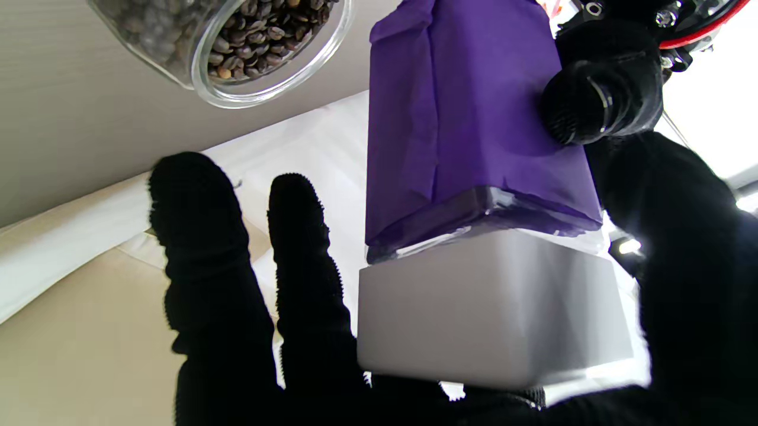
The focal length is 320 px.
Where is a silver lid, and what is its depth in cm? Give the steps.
Location: (494, 307)
Endpoints: (475, 236), (501, 389)
Size in pixels = sqrt((501 - 475)**2 + (389 - 236)**2) = 155 px
Physical size ~ 3.0 cm
Depth = focal length * physical size / size in pixels = 320 * 3.0 / 155 = 6.2 cm
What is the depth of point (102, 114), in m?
0.299
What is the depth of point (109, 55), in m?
0.258
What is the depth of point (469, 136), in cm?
8.3
